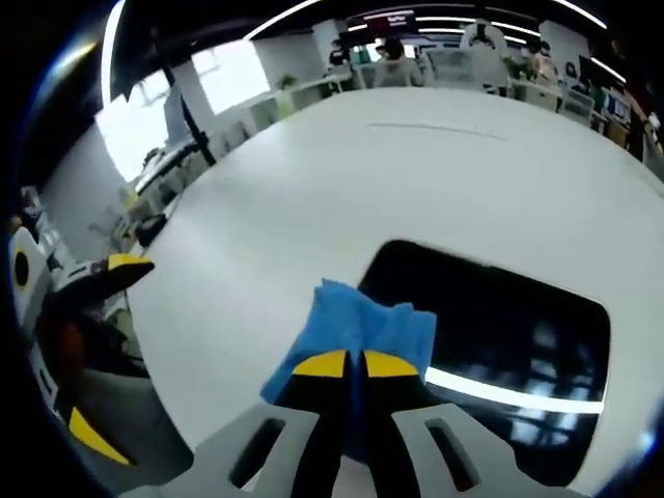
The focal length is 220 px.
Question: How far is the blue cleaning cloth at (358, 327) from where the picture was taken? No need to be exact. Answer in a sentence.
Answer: The blue cleaning cloth at (358, 327) sits 12 centimeters from the camera.

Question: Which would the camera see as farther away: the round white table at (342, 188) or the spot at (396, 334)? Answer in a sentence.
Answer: Of the round white table at (342, 188) and the spot at (396, 334), the one farther from the camera is the round white table at (342, 188).

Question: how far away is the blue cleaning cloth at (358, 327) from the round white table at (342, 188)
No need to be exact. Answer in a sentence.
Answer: The straight-line distance between the round white table at (342, 188) and the blue cleaning cloth at (358, 327) is 19 centimeters.

